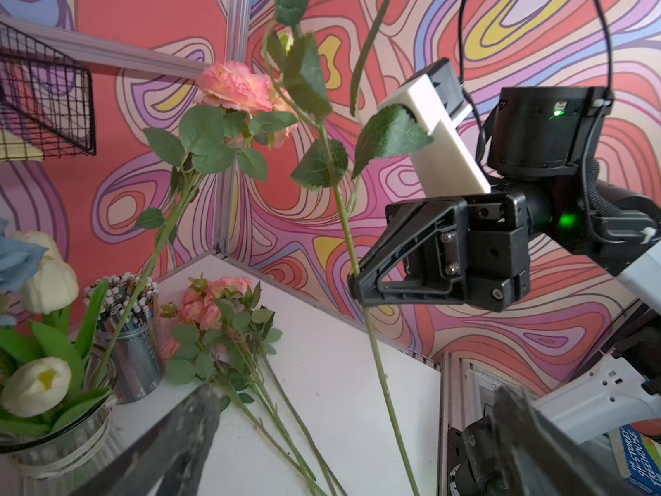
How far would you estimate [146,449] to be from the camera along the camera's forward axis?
0.072 m

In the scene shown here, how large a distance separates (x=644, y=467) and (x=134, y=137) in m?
1.227

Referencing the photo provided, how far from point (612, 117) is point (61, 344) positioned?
2.642 ft

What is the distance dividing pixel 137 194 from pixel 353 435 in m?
0.624

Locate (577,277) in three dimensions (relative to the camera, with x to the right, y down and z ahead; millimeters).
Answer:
(528, 59, 554)

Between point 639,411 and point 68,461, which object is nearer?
point 68,461

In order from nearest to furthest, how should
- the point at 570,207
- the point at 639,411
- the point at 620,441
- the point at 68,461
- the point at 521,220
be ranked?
the point at 521,220, the point at 570,207, the point at 68,461, the point at 639,411, the point at 620,441

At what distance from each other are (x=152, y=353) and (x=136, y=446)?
1.532ft

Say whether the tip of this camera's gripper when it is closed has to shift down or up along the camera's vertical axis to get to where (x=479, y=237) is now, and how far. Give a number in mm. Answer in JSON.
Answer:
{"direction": "up", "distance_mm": 55}

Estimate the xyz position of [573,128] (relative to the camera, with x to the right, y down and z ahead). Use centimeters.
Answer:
(17.7, -8.1, 18.7)

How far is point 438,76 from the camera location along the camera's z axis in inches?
6.55

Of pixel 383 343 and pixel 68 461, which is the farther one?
pixel 383 343

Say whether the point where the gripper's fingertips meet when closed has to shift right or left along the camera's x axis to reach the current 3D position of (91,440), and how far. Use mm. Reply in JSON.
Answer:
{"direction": "left", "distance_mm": 240}

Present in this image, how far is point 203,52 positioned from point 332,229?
466 millimetres

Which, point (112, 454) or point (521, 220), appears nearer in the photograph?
point (521, 220)

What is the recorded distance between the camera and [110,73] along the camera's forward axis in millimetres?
478

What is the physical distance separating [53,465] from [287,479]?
28.4cm

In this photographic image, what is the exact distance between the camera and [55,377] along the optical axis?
0.641ft

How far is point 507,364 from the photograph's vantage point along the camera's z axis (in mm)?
687

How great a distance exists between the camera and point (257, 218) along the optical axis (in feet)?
2.784

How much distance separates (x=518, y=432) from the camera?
74mm

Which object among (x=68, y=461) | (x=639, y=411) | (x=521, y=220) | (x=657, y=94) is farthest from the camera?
(x=657, y=94)

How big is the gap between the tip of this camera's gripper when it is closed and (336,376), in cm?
54.2

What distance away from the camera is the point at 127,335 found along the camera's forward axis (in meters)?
0.409

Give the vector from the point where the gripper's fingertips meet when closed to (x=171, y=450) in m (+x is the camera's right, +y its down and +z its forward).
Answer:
(-0.049, 0.001, -0.018)

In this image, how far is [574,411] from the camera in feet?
1.143

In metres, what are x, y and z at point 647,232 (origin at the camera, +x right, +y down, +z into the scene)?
(0.258, -0.012, 0.206)
